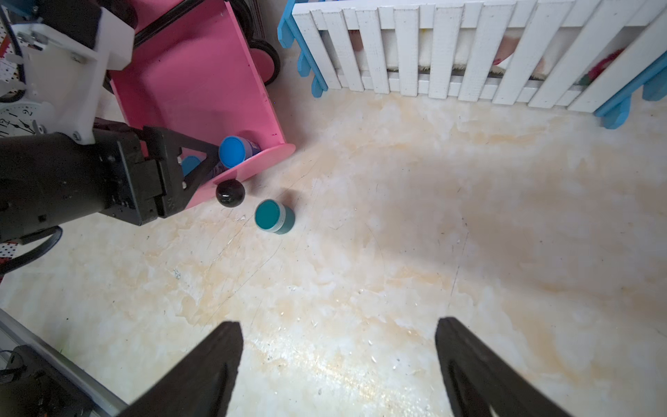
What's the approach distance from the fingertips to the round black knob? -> Looks like 6.9 inches.
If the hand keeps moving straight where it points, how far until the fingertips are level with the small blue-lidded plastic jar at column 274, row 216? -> 6.2 inches or so.
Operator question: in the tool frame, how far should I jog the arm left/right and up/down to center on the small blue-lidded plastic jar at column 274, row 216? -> Move 2.7 inches left and 1.4 inches down.
